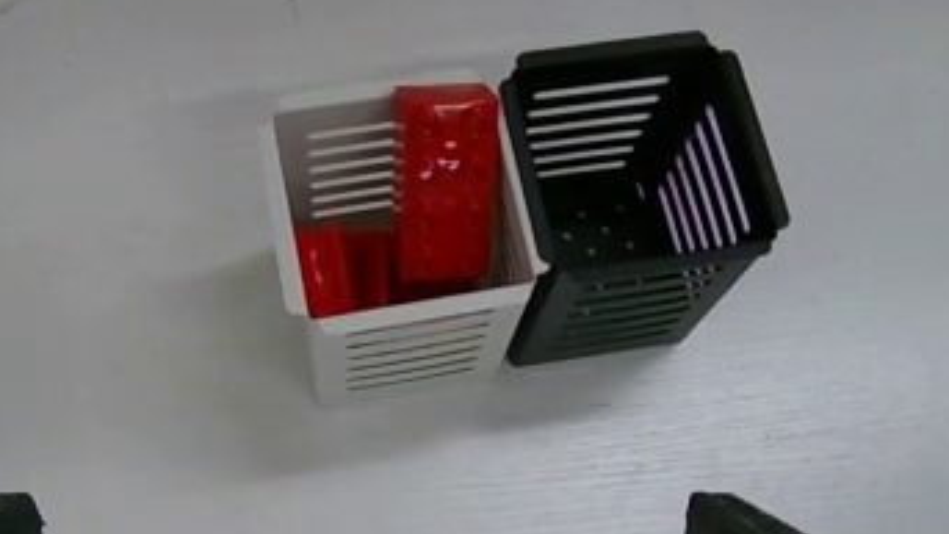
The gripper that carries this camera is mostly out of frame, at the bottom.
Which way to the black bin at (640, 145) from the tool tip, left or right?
right

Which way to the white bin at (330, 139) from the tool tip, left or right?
left

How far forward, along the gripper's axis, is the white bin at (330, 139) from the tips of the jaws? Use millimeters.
232

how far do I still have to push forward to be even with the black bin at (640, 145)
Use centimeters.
27.3

